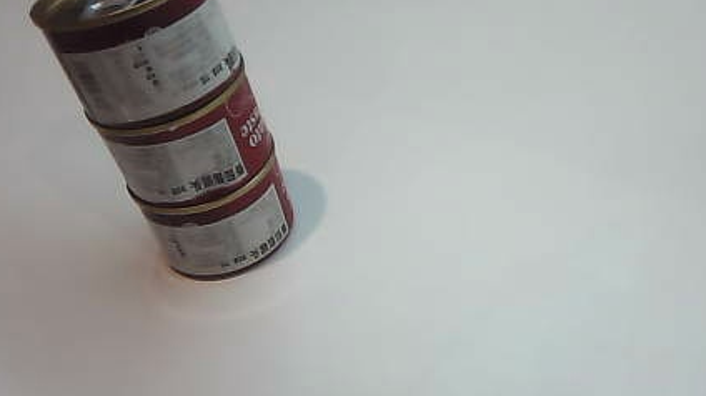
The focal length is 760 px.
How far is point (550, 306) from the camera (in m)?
0.256
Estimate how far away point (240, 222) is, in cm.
26.9
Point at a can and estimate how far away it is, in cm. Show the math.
Position in the image: (137, 30)
Edges: (65, 70), (218, 9)
Apparent span = √((218 − 65)² + (70 − 9)²) = 165 px
Real span ≈ 4.8 cm
Distance from the camera = focal length × real span ÷ apparent span = 760 × 4.8 ÷ 165 = 22.1 cm
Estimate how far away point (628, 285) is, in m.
0.259
